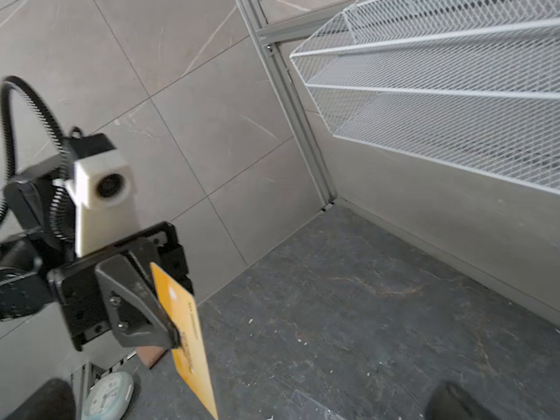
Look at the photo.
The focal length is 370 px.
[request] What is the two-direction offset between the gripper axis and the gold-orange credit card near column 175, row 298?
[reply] left: 4.8 cm, then down: 5.7 cm
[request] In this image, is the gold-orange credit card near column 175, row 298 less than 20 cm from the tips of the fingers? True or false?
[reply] true
